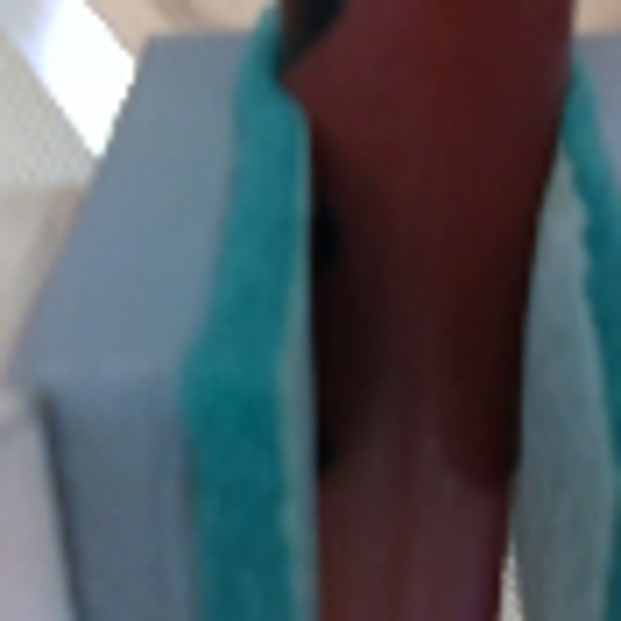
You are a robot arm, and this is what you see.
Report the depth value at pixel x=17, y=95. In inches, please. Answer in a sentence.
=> The scene depth at pixel x=17, y=95 is 6.1 inches.
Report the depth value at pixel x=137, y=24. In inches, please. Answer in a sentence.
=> The scene depth at pixel x=137, y=24 is 5.5 inches.
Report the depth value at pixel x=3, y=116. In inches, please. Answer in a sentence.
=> The scene depth at pixel x=3, y=116 is 6.2 inches.
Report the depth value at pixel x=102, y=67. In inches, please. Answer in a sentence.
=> The scene depth at pixel x=102, y=67 is 5.9 inches.
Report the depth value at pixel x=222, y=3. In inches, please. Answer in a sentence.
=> The scene depth at pixel x=222, y=3 is 5.4 inches.
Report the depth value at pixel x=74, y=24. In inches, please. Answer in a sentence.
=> The scene depth at pixel x=74, y=24 is 5.8 inches.
